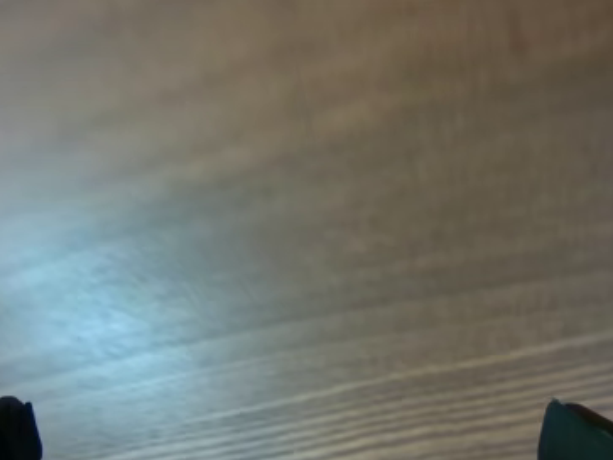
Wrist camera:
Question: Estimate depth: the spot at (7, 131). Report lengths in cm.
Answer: 32.9

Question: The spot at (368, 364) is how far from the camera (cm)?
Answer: 25.3

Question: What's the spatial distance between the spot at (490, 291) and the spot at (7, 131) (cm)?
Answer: 29.2

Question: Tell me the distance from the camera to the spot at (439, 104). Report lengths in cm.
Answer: 26.0

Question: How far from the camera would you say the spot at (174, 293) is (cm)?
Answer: 28.4

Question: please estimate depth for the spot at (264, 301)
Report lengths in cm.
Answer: 27.0

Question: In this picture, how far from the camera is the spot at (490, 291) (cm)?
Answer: 24.3

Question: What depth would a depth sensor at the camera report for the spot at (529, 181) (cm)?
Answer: 24.5

